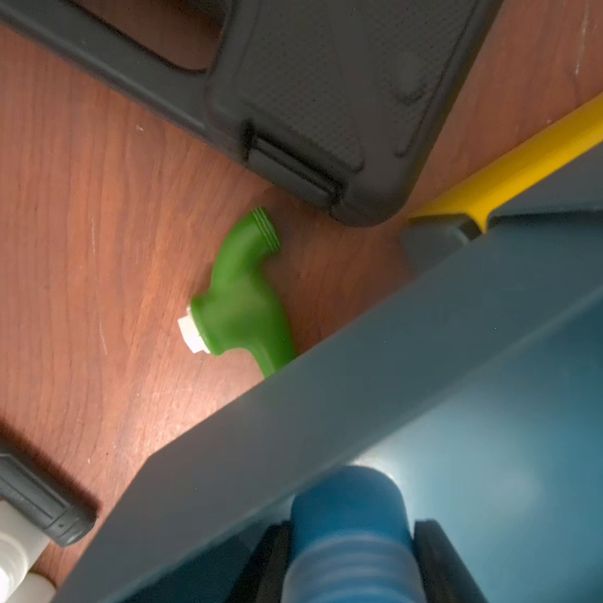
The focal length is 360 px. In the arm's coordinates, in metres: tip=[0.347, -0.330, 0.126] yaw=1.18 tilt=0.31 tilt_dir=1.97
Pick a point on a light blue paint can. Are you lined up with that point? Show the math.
Light blue paint can: at (348, 579)
Spot straight below the gripper: (312, 377)
Error right in the picture ≈ -0.007 m (as if seen from straight overhead; perspective puts the point's pixel right of the landing spot)
Error up in the picture ≈ 0.015 m (as if seen from straight overhead; perspective puts the point's pixel below the landing spot)
Picture right, in the arm's axes = (cos(yaw), sin(yaw)) = (cos(1.18), sin(1.18)) = (0.381, 0.925)
Picture up, in the arm's axes = (-sin(yaw), cos(yaw)) = (-0.925, 0.381)
Move = error right * picture right + error up * picture up = -0.007 * (0.381, 0.925) + 0.015 * (-0.925, 0.381) = (-0.017, -0.001) m
Goal = tip + move = (0.347, -0.330) + (-0.017, -0.001) = (0.330, -0.331) m
Distance to move = sqrt((-0.017)^2 + (-0.001)^2) = 0.017 m
Lined up (within 0.02 m)? 0.017 < 0.02, so yes
